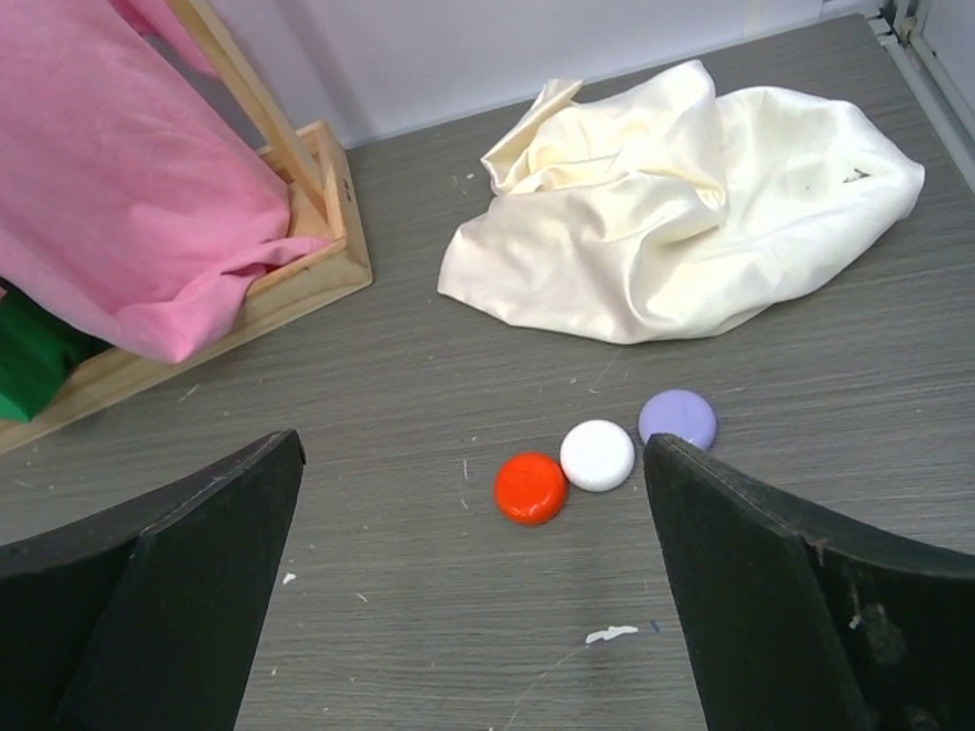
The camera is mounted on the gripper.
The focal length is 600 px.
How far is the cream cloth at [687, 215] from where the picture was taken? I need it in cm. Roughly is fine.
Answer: About 43 cm
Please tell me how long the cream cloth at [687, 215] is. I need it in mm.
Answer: About 322 mm
